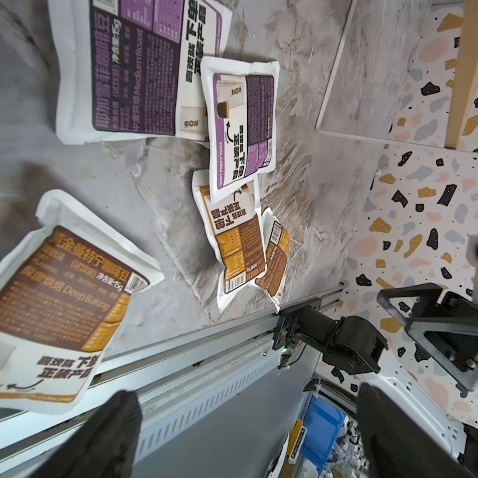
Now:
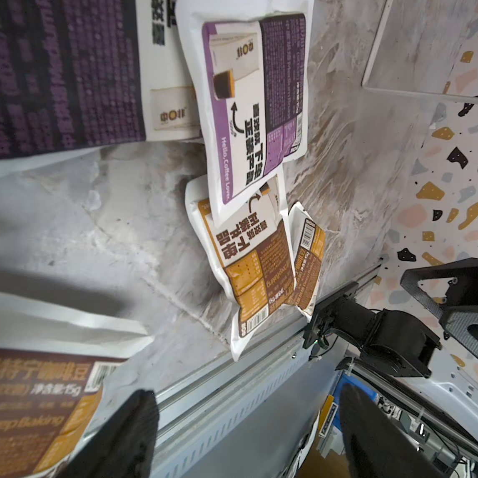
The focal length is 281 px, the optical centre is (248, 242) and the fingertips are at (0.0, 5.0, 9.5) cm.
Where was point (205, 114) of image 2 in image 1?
[211, 126]
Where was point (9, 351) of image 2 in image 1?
[90, 245]
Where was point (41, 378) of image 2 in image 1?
[103, 269]
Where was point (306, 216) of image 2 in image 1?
[275, 219]
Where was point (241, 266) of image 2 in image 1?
[227, 236]
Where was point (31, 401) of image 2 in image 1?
[95, 283]
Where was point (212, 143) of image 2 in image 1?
[213, 145]
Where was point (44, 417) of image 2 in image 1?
[99, 300]
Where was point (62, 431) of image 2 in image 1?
[105, 319]
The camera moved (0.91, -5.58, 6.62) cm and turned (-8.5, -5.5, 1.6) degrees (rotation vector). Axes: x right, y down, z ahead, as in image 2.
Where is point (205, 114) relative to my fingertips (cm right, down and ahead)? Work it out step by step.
In image 1: (211, 126)
Lens distortion: small, but non-square pixels can throw off triangulation
Estimated depth ≈ 13.3 cm
Right of the camera ≈ -2.0 cm
Down from the camera ≈ -5.7 cm
Offset = (right, down, depth) - fingertips = (-2.0, -5.7, 13.3) - (0.0, 5.0, 9.5) = (-2.0, -10.7, 3.8) cm
Between the fingers? no
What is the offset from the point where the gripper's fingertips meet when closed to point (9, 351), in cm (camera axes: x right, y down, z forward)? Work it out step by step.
In image 1: (90, 245)
Lens distortion: small
With the camera's turn undone = (90, 245) rotated by (8.5, 5.5, -1.6) degrees = (122, 208)
Parallax in y = 208 - 351 = -143 px
Pixels from centre = 208 - 242 = -34 px
Depth = (focal length * move down - pixels from centre * move ahead) / parallax = (281 * (-5.58) - (-34) * 6.62) / (-143) = (-1567.98 - (-225.08)) / (-143) = -1342.9 / (-143) = 9.4 cm
Right of the camera ≈ -8.0 cm
Down from the camera ≈ 3.4 cm
Offset = (right, down, depth) - fingertips = (-8.0, 3.4, 9.4) - (0.0, 5.0, 9.5) = (-8.0, -1.6, -0.1) cm
Between the fingers? no
